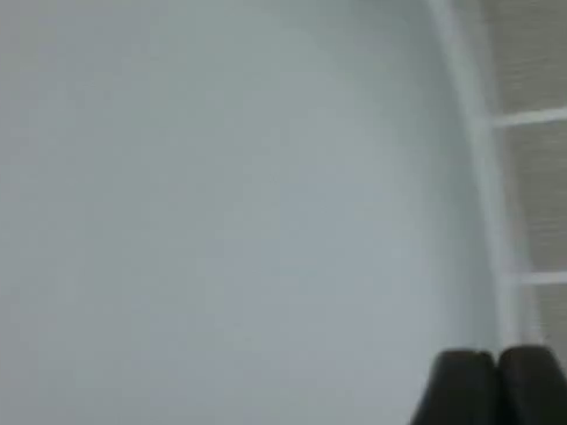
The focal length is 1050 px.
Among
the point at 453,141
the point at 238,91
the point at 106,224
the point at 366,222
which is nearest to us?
the point at 453,141

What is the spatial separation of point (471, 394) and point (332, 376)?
0.19 meters

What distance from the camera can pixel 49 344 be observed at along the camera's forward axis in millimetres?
344

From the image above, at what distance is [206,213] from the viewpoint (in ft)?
1.02

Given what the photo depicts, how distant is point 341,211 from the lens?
285 mm

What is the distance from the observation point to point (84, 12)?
0.33 metres

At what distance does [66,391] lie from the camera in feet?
1.12

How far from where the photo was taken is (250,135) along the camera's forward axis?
0.30 meters

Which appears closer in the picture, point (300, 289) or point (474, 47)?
point (474, 47)

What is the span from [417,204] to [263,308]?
0.06m

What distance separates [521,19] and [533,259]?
0.06 metres

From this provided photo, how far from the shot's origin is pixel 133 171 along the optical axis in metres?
0.32

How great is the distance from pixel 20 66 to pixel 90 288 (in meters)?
0.07

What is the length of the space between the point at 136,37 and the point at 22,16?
0.04 m

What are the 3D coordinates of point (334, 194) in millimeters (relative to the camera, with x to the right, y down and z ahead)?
(14, -5, 286)

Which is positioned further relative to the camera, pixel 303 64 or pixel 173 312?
pixel 173 312

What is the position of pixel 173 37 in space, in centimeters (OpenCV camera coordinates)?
(-3.1, -5.1, 31.1)

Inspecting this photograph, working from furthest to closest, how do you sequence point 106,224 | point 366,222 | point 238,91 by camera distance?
point 106,224, point 238,91, point 366,222

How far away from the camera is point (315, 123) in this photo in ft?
0.94

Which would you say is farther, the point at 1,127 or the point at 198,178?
the point at 1,127

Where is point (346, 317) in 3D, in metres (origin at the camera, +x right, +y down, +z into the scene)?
(0.017, 0.028, 0.286)

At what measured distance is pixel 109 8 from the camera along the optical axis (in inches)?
12.66

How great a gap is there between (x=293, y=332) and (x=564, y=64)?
105 millimetres
